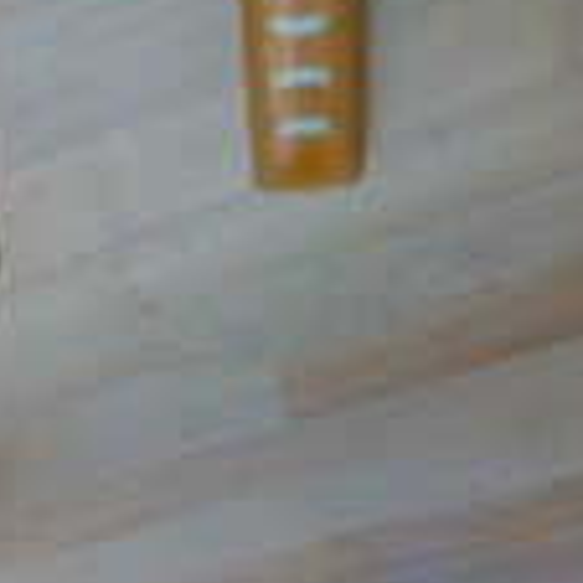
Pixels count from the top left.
Which lies at the greater depth: the bread at [317, 79] or point [183, 394]?
Answer:
point [183, 394]
From this vantage point, how far off is point [214, 79] in m? Leave out the unit.
Answer:
0.275
How far from the camera would you say point [472, 59] is in m? Leave out the unit.
Answer:
0.270
